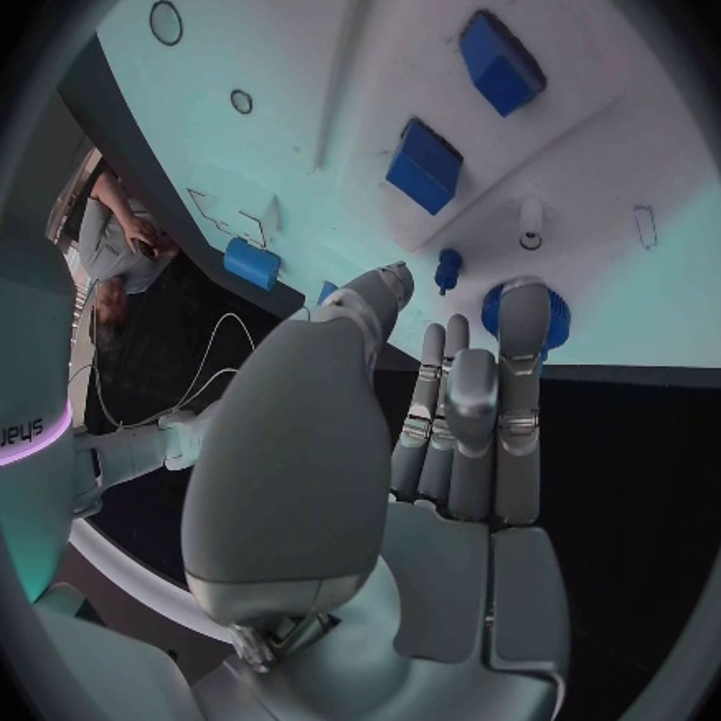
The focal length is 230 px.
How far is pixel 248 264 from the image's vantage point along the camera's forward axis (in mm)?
220

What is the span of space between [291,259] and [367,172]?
0.531ft

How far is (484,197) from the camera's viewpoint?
0.256 feet

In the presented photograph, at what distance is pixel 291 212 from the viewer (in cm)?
15.2

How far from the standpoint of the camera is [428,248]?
0.128 m

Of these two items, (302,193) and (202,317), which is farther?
(202,317)

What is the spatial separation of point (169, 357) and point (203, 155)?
127.8 cm

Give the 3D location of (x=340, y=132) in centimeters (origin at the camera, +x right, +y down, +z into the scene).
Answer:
(-1.0, -8.3, 8.2)

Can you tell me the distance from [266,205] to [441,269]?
0.123 m

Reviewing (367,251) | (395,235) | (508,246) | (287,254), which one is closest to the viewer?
(508,246)

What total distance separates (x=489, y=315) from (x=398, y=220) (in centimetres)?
8.0

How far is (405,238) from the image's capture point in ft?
0.391

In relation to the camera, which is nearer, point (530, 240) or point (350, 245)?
point (530, 240)

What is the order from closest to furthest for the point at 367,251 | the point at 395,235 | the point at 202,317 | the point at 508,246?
the point at 508,246
the point at 395,235
the point at 367,251
the point at 202,317

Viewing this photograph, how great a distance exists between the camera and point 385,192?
0.095 metres

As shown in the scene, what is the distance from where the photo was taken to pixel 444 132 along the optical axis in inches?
2.29

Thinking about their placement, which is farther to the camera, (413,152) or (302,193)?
(302,193)

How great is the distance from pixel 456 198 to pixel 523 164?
3.1 cm

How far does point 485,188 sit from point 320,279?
0.195 metres

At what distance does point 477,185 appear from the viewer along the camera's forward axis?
70 mm

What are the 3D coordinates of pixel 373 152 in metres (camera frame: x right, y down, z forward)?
(0.005, -0.069, 0.078)

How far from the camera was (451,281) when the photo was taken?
116 mm

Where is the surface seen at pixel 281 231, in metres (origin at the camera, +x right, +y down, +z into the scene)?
(-0.072, -0.093, 0.184)
